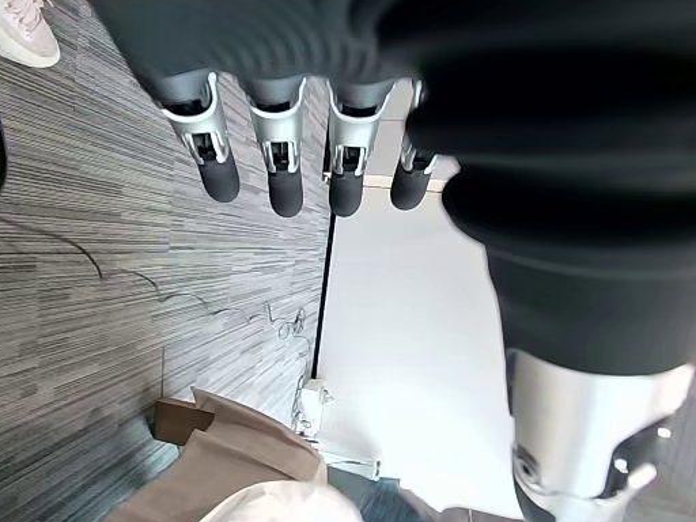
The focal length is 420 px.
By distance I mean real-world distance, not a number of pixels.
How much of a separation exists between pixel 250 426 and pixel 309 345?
1.491 meters

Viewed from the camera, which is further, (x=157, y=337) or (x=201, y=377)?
(x=201, y=377)

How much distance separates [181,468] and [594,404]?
2.702ft

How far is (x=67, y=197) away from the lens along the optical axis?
2.510 feet

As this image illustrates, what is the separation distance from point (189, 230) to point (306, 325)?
1.288 metres

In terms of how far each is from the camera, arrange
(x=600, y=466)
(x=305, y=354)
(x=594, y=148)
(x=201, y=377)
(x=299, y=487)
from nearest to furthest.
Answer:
(x=594, y=148) < (x=600, y=466) < (x=299, y=487) < (x=201, y=377) < (x=305, y=354)

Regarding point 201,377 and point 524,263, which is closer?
point 524,263

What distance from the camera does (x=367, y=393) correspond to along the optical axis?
252.1 cm

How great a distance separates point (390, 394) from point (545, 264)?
8.366 feet

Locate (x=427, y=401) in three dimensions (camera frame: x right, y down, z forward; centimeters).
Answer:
(47.0, 83.6, 244.9)

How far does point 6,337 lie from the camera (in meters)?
0.670

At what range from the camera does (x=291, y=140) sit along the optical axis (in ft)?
0.509

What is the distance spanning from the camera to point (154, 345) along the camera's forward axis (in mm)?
1041

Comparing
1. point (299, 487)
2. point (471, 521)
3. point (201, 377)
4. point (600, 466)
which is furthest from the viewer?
point (201, 377)

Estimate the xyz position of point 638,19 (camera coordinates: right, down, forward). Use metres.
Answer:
(0.034, -0.028, 0.052)

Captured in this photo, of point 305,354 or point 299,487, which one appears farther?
point 305,354

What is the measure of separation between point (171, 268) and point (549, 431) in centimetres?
107.9

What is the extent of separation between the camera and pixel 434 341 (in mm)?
2436

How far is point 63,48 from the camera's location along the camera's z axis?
0.737m

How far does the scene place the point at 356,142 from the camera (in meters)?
0.158

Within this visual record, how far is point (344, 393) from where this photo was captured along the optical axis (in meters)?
2.549

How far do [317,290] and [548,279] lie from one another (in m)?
2.403

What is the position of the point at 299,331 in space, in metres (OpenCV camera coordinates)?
(-0.259, 0.375, 2.231)
